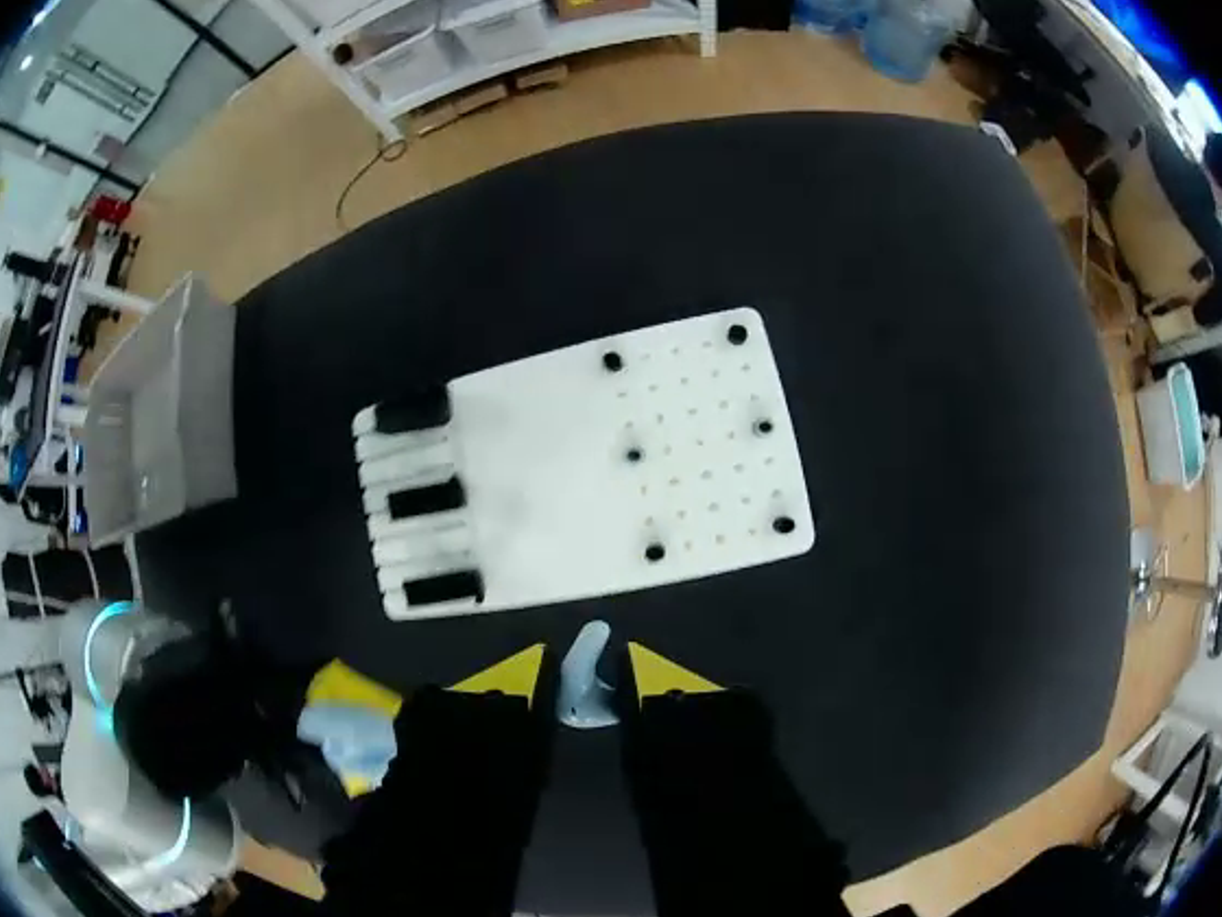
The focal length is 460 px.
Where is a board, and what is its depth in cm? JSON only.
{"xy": [585, 466], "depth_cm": 28.4}
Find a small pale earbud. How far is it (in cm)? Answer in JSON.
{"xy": [585, 697], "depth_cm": 9.7}
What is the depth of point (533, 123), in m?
1.131
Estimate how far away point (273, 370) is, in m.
0.340
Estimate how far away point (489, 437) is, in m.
0.294
